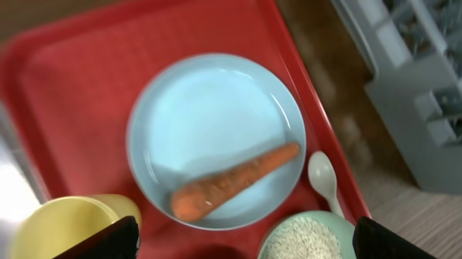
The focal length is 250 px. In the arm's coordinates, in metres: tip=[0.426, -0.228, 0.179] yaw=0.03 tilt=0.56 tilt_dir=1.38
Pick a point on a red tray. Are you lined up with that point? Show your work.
Red tray: pixel (80, 65)
Where the gripper would land: (226, 188)
Offset right in the image ~ -0.156 m
Offset up in the image ~ 0.126 m
Image right, in the arm's axes = (cos(yaw), sin(yaw)) = (cos(0.03), sin(0.03)) = (1.000, 0.030)
Image up, in the arm's axes = (-sin(yaw), cos(yaw)) = (-0.030, 1.000)
Move = offset right * image right + offset up * image up = -0.156 * (1.000, 0.030) + 0.126 * (-0.030, 1.000) = (-0.160, 0.121) m
Goal = tip + move = (0.426, -0.228) + (-0.160, 0.121) = (0.266, -0.107) m
Length of the move = sqrt((-0.160)**2 + 0.121**2) = 0.201 m
Lined up (within 0.02 m)? 0.201 >= 0.02, so no
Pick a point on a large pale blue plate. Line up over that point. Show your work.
Large pale blue plate: pixel (215, 111)
Where the gripper would land: (226, 188)
Offset right in the image ~ -0.013 m
Offset up in the image ~ 0.081 m
Image right, in the arm's axes = (cos(yaw), sin(yaw)) = (cos(0.03), sin(0.03)) = (1.000, 0.030)
Image up, in the arm's axes = (-sin(yaw), cos(yaw)) = (-0.030, 1.000)
Move = offset right * image right + offset up * image up = -0.013 * (1.000, 0.030) + 0.081 * (-0.030, 1.000) = (-0.015, 0.081) m
Goal = tip + move = (0.426, -0.228) + (-0.015, 0.081) = (0.411, -0.147) m
Length of the move = sqrt((-0.015)**2 + 0.081**2) = 0.082 m
Lined up already (within 0.02 m)? 0.082 >= 0.02, so no
